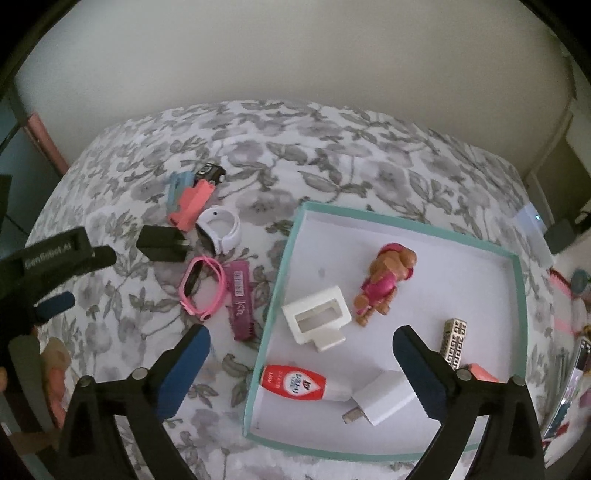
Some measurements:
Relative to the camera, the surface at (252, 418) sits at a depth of 6.5 in.
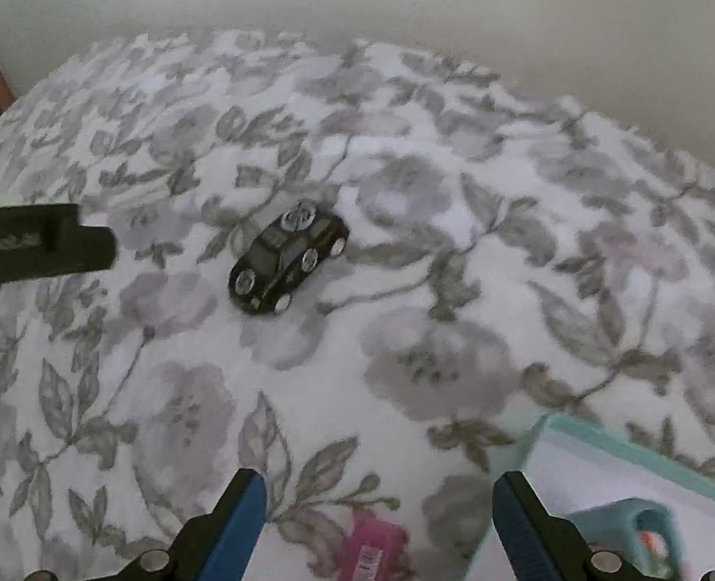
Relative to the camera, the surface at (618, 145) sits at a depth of 11.1 in.
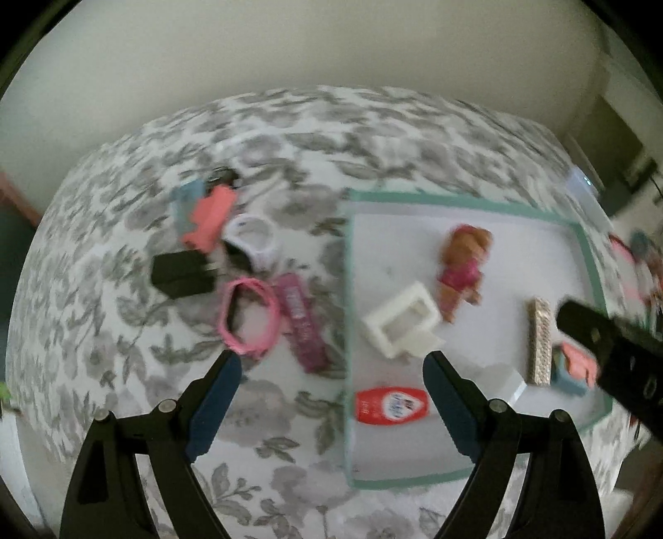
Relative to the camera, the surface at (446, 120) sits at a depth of 11.6 in.
